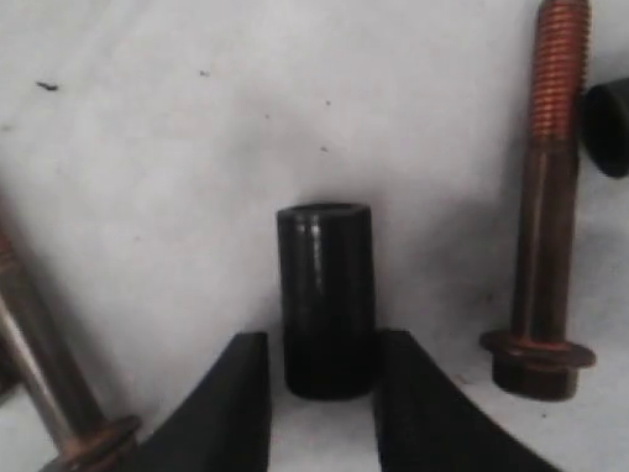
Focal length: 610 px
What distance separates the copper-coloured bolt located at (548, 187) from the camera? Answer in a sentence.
The copper-coloured bolt located at (548, 187) appears at a camera distance of 4.4 inches.
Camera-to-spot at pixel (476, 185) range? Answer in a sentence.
The camera is separated from the spot at pixel (476, 185) by 4.9 inches.
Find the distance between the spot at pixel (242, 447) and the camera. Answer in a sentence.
The camera sees the spot at pixel (242, 447) at a depth of 3.5 inches.
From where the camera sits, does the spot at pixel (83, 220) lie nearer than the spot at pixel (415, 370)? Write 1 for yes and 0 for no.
0
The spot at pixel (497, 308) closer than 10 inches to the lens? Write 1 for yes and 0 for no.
1
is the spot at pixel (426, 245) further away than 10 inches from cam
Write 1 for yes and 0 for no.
0
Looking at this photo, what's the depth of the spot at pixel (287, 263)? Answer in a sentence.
The camera sees the spot at pixel (287, 263) at a depth of 4.4 inches.
